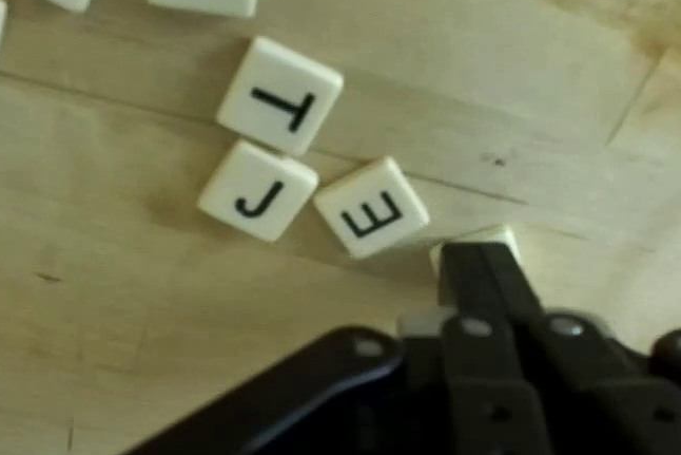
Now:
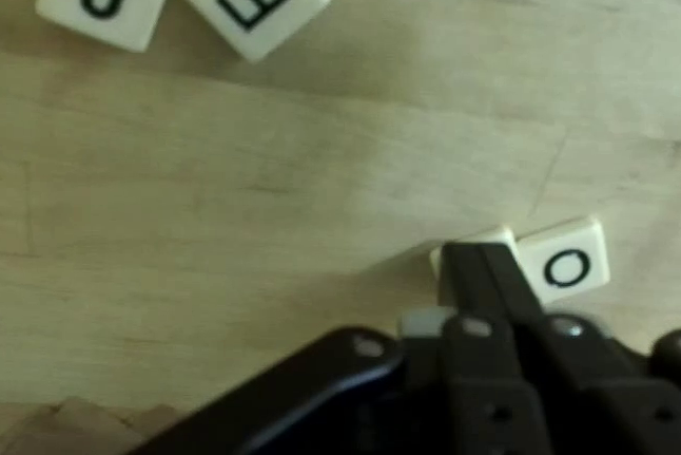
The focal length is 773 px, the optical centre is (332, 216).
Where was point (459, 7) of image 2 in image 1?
[526, 235]
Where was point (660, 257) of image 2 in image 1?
hidden
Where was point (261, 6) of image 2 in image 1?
[375, 222]
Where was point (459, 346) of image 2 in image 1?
on the gripper
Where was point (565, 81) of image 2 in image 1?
[600, 295]
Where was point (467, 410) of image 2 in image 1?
on the gripper
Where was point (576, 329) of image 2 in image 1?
on the gripper
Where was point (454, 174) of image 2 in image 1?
hidden
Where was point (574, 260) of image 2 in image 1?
hidden
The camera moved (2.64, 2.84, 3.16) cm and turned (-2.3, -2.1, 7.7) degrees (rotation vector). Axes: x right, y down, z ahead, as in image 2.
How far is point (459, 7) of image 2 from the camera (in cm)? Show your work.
Match in image 1: (526, 235)
Lens distortion: small
With the camera's turn undone = (526, 235) rotated by (2.3, 2.1, -7.7) degrees = (555, 176)
Disparity in y = 176 - 7 = 169 px
Pixels from centre = 176 - 216 = -40 px
Depth = (focal length * move down - pixels from centre * move ahead) / disparity = (773 * 2.84 - (-40) * 3.16) / 169 = (2195.32 - (-126.4)) / 169 = 2321.72 / 169 = 13.7 cm
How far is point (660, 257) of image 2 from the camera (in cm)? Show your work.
Match in image 1: hidden, so can't triangulate
Depth by eye ~ 18.1 cm
